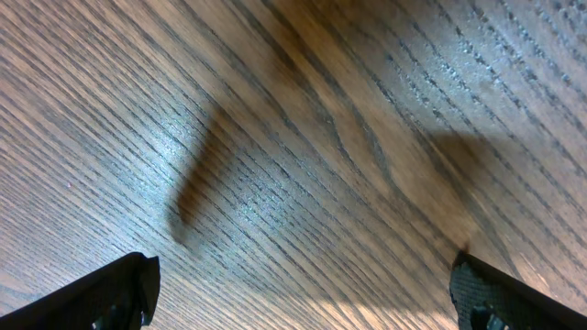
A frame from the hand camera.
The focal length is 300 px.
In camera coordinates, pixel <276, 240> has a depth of 4.0 in.
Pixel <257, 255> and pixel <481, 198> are 2.9 in apart.
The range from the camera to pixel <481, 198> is 3.3 in.
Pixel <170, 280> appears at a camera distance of 4.6 in.
